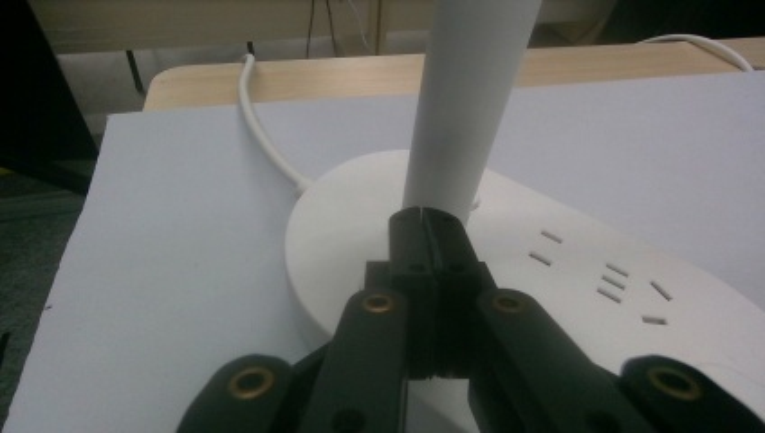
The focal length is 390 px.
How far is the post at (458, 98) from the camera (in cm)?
9.5
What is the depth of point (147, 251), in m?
0.167
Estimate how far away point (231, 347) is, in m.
0.142
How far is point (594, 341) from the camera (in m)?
0.117
